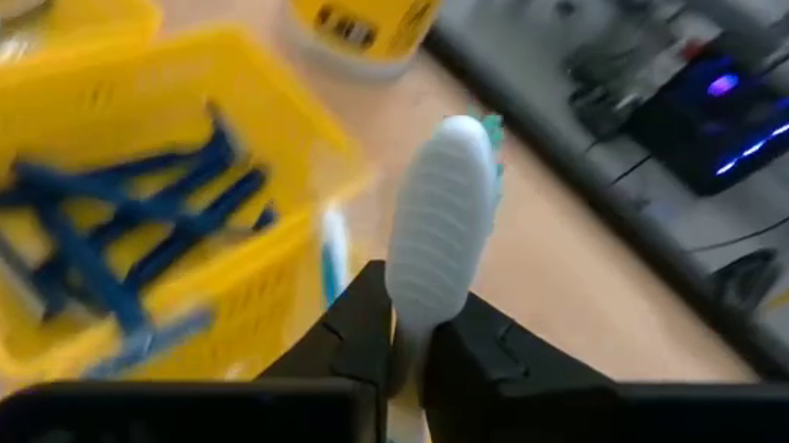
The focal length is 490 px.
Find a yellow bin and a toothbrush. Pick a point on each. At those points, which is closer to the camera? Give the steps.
Yellow bin: pixel (84, 111), depth ≈ 21.2 cm
Toothbrush: pixel (448, 196), depth ≈ 7.2 cm
Compare the depths: 7.2 < 21.2
Answer: toothbrush
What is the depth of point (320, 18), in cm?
31.7
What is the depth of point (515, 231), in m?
0.292
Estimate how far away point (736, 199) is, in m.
2.122
